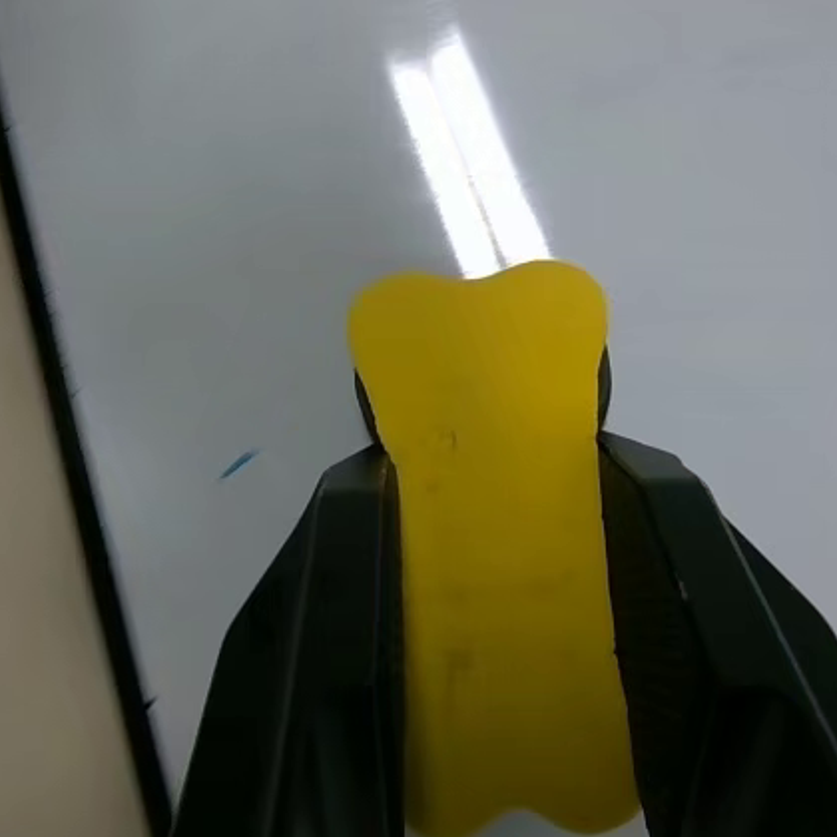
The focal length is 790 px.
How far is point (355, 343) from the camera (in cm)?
9.4
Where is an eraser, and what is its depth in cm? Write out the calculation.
Location: (493, 517)
Endpoints: (475, 279), (510, 812)
Size in pixels = √((510 - 475)² + (812 - 279)²) = 534 px
Actual size ≈ 6.0 cm
Depth = focal length × actual size / size in pixels = 790 × 6.0 / 534 = 8.9 cm
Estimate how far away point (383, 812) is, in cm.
6.5
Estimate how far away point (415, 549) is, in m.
0.086
